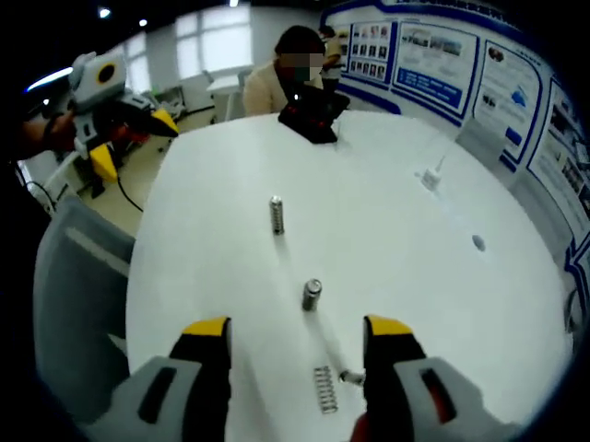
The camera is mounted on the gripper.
Which one is more in the foreground, point [352, 363] or point [373, 222]? Point [352, 363] is closer.
Estimate depth: the loose spring at [322, 388]. Around 13.9 cm.
Is point [276, 389] out past 6 cm from the camera? Yes or no? yes
From where this photo was taken, how far away is point [351, 328]? Point [351, 328] sits about 18.1 cm away.
nearer the camera? point [312, 374] or point [268, 70] Point [312, 374] is in front.
Camera distance of point [400, 250]? The camera is 24.7 cm from point [400, 250].
For the log: distance between point [400, 250] and the loose spring at [322, 388]? Approximately 20.5 cm.
